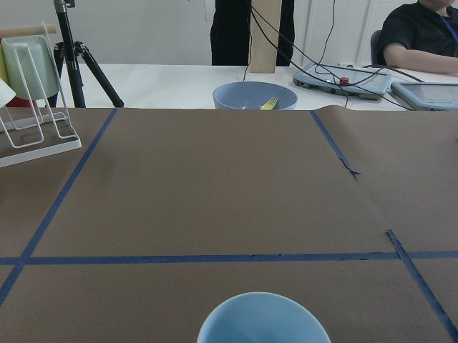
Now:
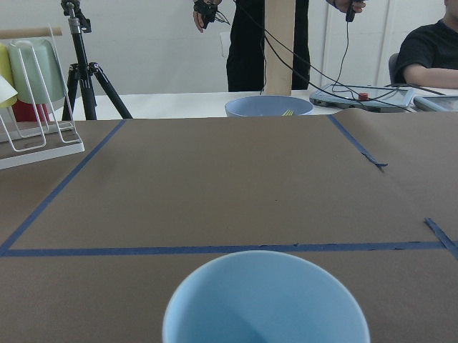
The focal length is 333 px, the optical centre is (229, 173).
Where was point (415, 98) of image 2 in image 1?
[392, 84]
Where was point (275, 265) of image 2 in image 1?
[271, 303]
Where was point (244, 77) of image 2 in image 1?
[228, 49]
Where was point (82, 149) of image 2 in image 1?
[79, 145]
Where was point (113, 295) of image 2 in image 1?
[130, 302]
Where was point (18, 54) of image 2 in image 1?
[13, 54]
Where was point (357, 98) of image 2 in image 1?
[338, 82]
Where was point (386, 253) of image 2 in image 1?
[353, 263]
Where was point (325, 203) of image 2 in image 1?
[306, 212]
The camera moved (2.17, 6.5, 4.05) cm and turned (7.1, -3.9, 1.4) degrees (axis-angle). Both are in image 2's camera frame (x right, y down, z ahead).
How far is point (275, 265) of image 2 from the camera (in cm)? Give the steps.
Match in image 1: (271, 303)
Lens distortion: small
Without the rotation = (271, 303) rotated by (-7.1, 3.9, -1.4) degrees = (301, 354)
Disparity in y = 354 − 265 = 89 px
Pixels from centre = 354 − 173 = 181 px
Depth = (focal length × move down − pixels from centre × move ahead) / disparity = (333 × 6.5 − 181 × 4.05) / 89 = (2164.5 − 733.05) / 89 = 1431.45 / 89 = 16.1 cm
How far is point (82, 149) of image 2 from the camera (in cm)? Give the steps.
Match in image 1: (79, 145)
Lens distortion: small
Without the rotation = (79, 145) rotated by (-7.1, 3.9, -1.4) degrees = (106, 190)
Disparity in y = 190 − 149 = 41 px
Pixels from centre = 190 − 173 = 17 px
Depth = (focal length × move down − pixels from centre × move ahead) / disparity = (333 × 6.5 − 17 × 4.05) / 41 = (2164.5 − 68.85) / 41 = 2095.65 / 41 = 51.1 cm
